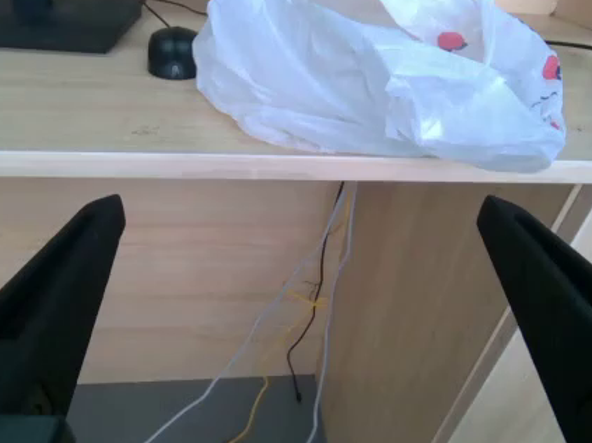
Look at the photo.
### distance camera the bag at pixel <384, 66>
22.0 cm

### What distance separates the point at <363, 63> from the camera?
23.7 cm

### Checking: how far is the point at <441, 287> from my camera right now?
55.3 cm

### From the camera, how far is the point at <286, 193>?
81.0 cm

### I want to know how far the point at <329, 211> is from the camera.
84.5 cm

### Determine the additional camera distance of the point at <244, 348> over the point at <515, 404>.
54.1 cm

### Please tell me the depth of the point at <470, 291> as seen from the camera.
49.8 cm

